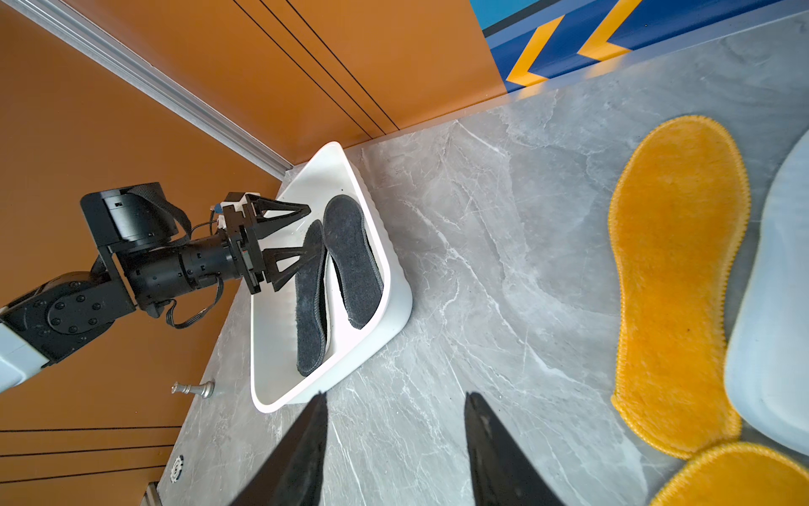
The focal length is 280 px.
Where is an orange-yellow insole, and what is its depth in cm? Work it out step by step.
Pixel: (681, 197)
Edge pixels: (669, 454), (683, 117)
Size in pixels = √((683 - 669)² + (454 - 117)²) = 337 px
Physical size ≈ 24.6 cm
Depth = focal length × physical size / size in pixels = 280 × 24.6 / 337 = 20.4 cm
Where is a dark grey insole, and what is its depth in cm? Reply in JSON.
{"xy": [344, 222], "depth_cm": 46.8}
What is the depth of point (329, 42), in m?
0.413
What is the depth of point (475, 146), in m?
0.387
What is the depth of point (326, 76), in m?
0.472
